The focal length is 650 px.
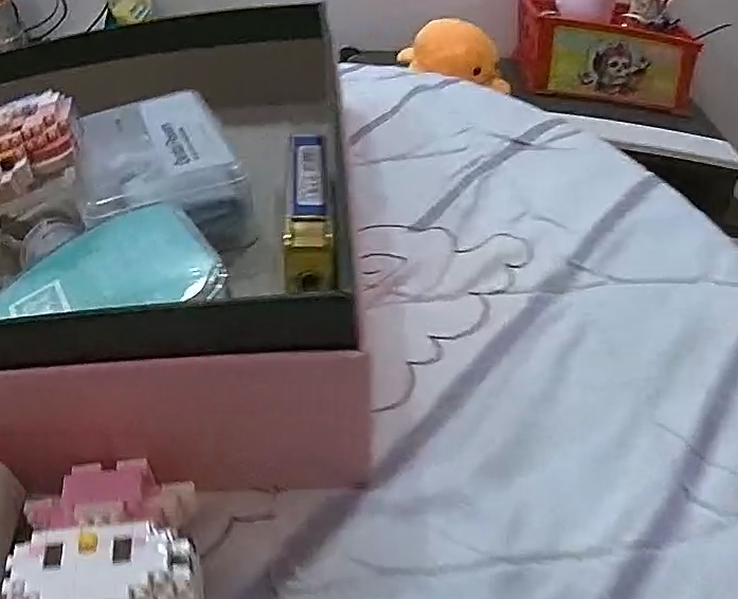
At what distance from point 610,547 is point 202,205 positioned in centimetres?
16.1

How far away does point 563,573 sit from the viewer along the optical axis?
138mm

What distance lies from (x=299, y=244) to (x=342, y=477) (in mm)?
75

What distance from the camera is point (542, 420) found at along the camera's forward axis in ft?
0.567

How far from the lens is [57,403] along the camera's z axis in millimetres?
132

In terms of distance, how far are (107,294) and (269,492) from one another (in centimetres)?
6.5

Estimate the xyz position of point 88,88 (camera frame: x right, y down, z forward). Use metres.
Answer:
(-0.141, -0.117, 0.310)

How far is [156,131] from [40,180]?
51 mm

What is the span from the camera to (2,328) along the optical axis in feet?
0.396

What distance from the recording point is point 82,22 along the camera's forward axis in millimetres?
1262

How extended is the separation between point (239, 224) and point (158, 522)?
0.119 meters

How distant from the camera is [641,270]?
0.226 meters

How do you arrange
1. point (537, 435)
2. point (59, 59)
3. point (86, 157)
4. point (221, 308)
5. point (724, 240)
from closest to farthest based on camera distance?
1. point (221, 308)
2. point (537, 435)
3. point (86, 157)
4. point (724, 240)
5. point (59, 59)

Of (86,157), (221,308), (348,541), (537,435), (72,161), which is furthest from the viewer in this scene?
(86,157)

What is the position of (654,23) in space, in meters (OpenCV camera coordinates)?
(0.571, -0.564, 1.126)

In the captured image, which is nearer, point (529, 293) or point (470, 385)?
point (470, 385)

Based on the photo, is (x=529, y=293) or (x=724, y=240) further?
(x=724, y=240)

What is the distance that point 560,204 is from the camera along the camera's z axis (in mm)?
256

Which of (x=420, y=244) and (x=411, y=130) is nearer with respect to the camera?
(x=420, y=244)

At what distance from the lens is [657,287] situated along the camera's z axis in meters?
0.219

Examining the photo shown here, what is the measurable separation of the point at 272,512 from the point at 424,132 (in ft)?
0.681

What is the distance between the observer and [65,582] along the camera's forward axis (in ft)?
0.362

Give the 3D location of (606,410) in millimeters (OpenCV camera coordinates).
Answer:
(68, 29, 176)
